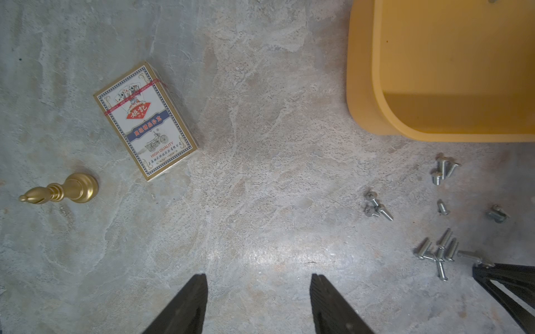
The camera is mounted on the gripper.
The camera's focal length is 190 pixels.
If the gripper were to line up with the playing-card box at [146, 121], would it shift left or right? Left
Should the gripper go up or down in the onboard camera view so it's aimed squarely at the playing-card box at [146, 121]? Up
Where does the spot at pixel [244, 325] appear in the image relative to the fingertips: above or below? Below
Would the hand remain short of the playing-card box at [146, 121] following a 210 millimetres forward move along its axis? Nope
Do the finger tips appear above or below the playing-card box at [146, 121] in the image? Below
